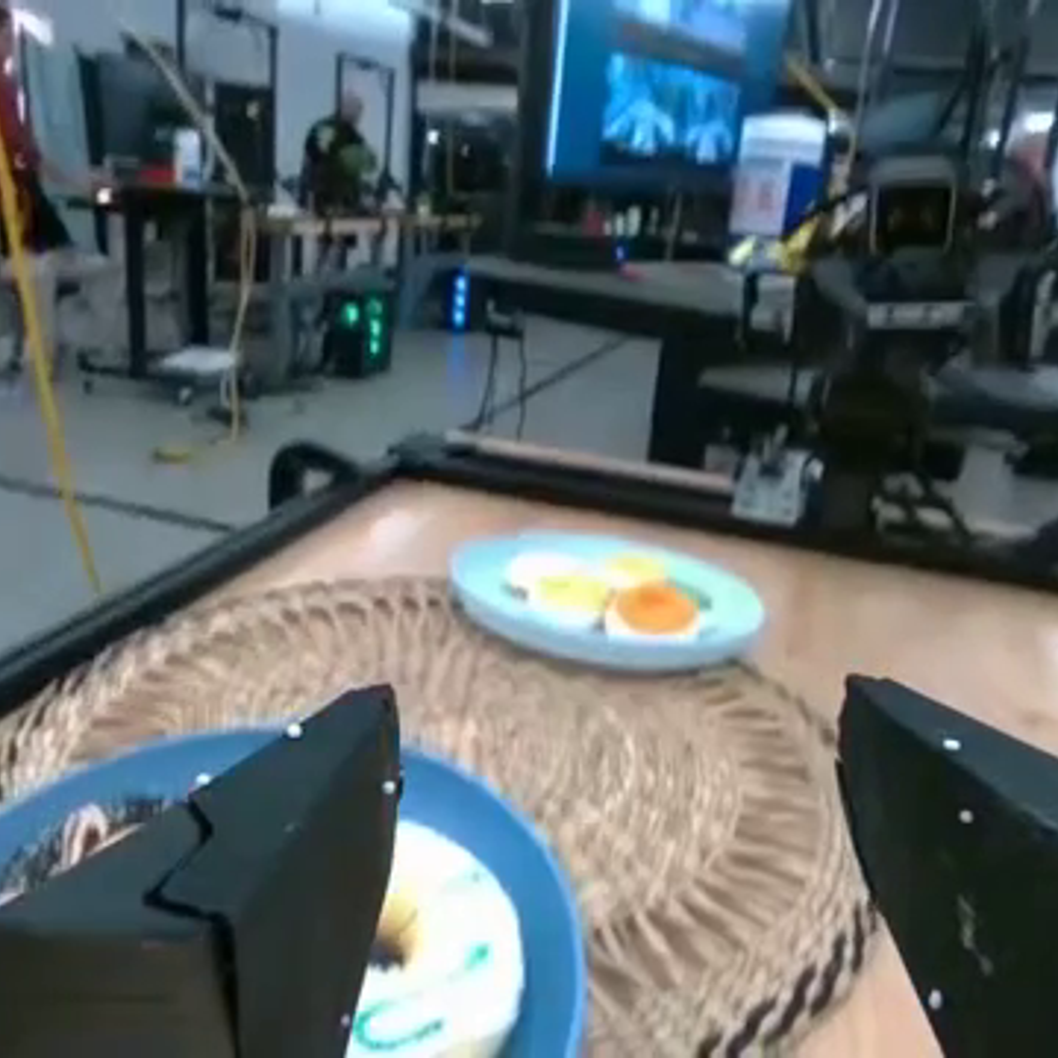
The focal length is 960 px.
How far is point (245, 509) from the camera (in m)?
3.02
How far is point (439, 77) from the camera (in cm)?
528.5
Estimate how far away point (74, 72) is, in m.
3.82
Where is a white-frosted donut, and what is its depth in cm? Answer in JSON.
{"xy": [442, 1000], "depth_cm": 24.2}
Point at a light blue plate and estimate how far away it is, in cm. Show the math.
Position in the image: (501, 612)
Edge pixels: (452, 571), (757, 632)
Size in the image = sqrt((757 - 452)**2 + (632 - 571)**2) = 311 px
True size ~ 17.9 cm
Depth = focal length * true size / size in the image = 960 * 17.9 / 311 = 55.3 cm
